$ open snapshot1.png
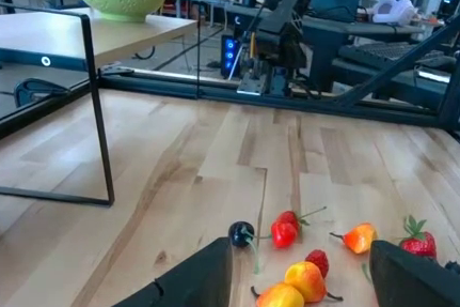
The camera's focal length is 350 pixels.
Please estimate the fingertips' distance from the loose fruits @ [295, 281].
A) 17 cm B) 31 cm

A

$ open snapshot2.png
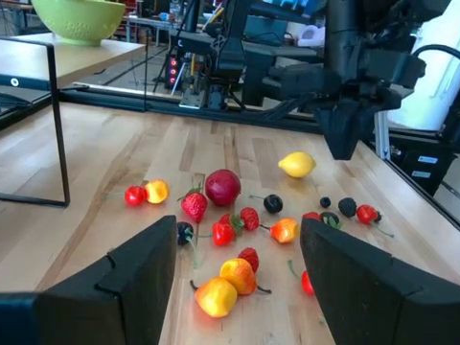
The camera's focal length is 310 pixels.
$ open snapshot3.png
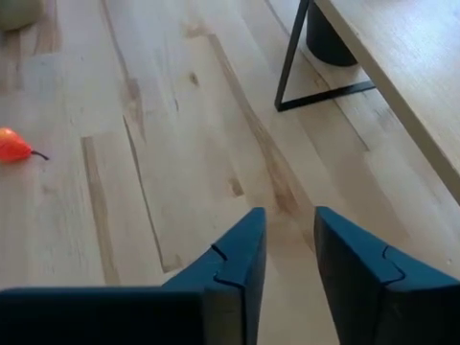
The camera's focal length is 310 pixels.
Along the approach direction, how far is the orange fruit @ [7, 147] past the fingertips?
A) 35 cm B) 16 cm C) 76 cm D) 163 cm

B

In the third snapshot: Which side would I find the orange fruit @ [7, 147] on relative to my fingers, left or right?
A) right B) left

B

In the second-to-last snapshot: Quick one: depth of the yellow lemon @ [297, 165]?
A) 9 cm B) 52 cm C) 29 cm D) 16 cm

B

